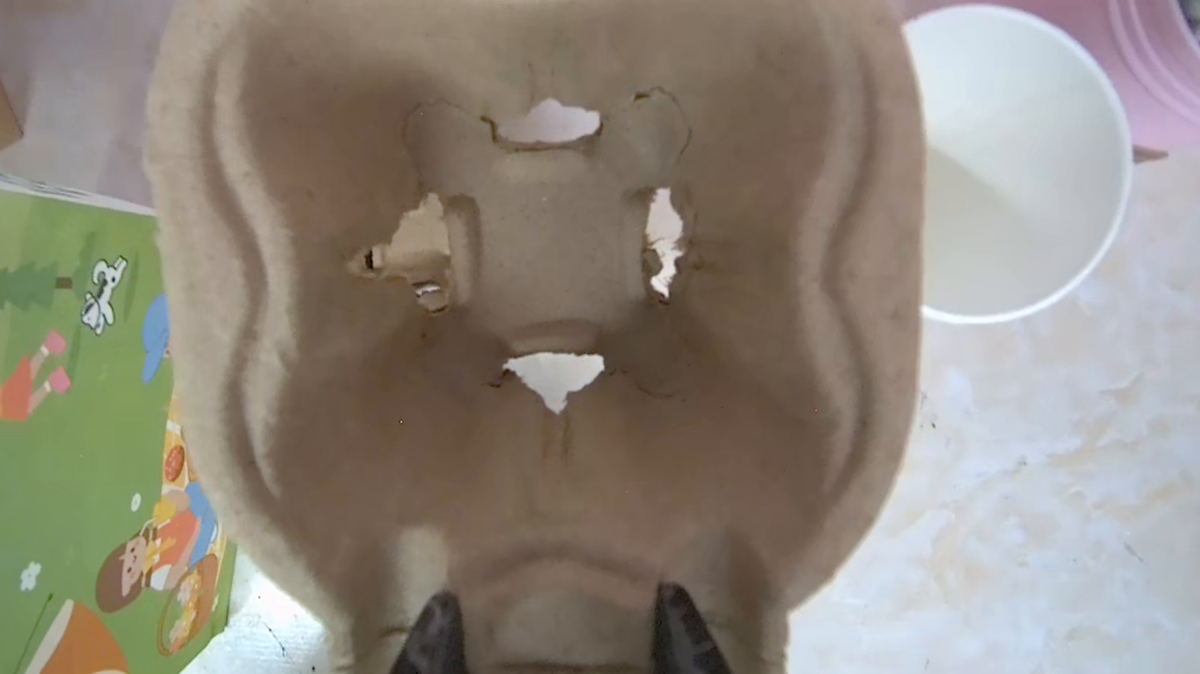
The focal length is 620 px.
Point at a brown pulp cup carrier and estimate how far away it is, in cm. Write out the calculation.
Position in the image: (541, 34)
Edges: (171, 340), (920, 340)
Size in the image = 920 - 171 = 749 px
Physical size: about 10.5 cm
Depth = focal length * physical size / size in the image = 620 * 10.5 / 749 = 8.7 cm
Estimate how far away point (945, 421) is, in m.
0.35
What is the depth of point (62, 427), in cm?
21.9
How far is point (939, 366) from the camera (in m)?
0.35
